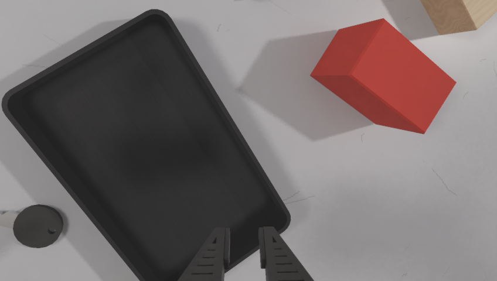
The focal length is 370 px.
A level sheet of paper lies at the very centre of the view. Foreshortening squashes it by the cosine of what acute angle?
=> ~18°
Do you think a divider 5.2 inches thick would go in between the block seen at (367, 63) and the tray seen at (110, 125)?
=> nope
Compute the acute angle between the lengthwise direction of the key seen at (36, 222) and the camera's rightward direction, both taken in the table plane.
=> ~4°
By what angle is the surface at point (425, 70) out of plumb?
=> ~90°
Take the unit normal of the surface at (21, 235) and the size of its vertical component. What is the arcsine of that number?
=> ~90°
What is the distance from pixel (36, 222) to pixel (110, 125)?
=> ~2.7 inches
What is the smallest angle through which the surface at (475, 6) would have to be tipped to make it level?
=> ~0°
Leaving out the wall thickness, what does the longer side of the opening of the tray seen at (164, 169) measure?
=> ~5.6 inches
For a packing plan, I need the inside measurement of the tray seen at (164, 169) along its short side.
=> ~3.5 inches
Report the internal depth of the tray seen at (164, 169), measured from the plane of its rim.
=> ~0.8 inches
